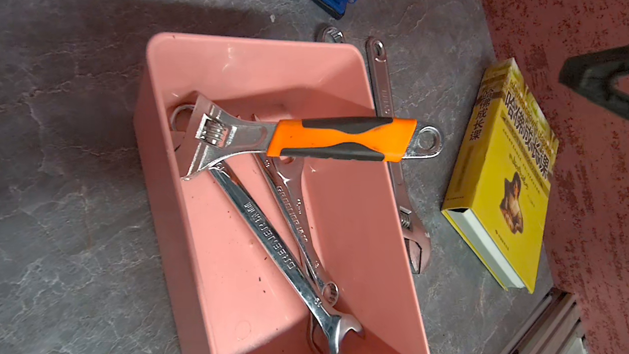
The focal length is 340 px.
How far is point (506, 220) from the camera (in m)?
0.44
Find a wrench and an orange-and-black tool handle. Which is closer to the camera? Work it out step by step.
Wrench: pixel (337, 322), depth ≈ 27.0 cm
Orange-and-black tool handle: pixel (374, 139), depth ≈ 23.0 cm
Comparison: 23.0 < 27.0
Closer to the camera: orange-and-black tool handle
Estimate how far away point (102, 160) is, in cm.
22.2
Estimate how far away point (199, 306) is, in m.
0.16
